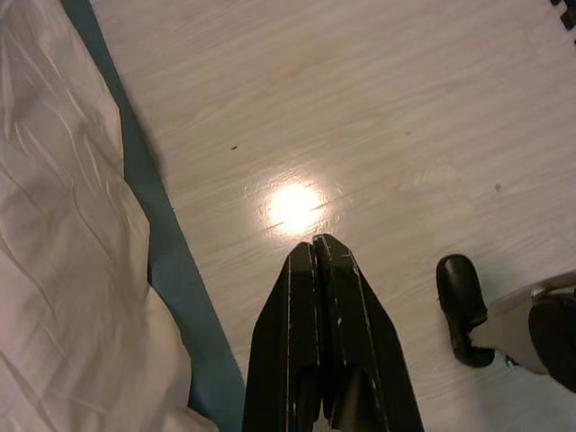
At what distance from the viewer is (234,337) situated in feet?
2.18

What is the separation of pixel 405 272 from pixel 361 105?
322 millimetres

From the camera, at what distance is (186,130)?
713 mm

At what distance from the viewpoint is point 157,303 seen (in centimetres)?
44.9

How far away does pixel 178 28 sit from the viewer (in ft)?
2.47

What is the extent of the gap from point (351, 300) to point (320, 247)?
0.070 ft

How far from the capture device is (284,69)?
71.7cm

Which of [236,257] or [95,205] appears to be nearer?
[95,205]

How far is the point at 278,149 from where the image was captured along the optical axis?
0.69 m

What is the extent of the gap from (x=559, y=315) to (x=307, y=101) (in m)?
0.53

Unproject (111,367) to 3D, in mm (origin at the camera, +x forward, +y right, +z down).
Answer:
(302, -148, 128)

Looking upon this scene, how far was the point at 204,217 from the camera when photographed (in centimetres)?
68.9

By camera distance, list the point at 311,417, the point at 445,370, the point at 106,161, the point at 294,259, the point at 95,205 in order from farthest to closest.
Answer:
the point at 445,370, the point at 106,161, the point at 95,205, the point at 294,259, the point at 311,417

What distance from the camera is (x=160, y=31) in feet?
2.48

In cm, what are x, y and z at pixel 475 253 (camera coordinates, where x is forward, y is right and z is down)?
(65.6, 33.5, 7.2)

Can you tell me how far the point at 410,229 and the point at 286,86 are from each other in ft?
1.18

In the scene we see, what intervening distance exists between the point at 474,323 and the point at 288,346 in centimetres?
61.5

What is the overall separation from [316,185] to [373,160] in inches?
4.56

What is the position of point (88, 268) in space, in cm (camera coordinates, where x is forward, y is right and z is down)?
(32.9, -18.2, 5.0)

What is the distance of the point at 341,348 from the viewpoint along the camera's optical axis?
0.07 m

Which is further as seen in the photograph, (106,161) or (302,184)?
(302,184)

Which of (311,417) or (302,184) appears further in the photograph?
(302,184)

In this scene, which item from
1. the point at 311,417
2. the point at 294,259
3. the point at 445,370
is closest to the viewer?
the point at 311,417
